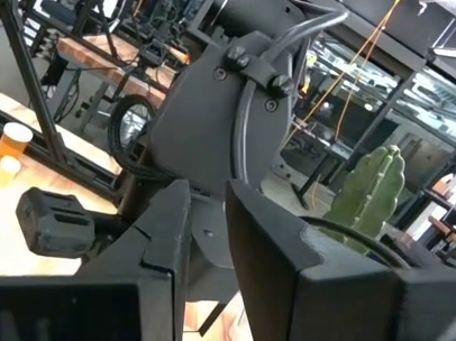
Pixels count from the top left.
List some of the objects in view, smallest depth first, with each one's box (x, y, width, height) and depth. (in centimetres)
green cactus: [323, 146, 81, 108], 45.9 cm
wooden workbench: [57, 35, 118, 72], 188.3 cm

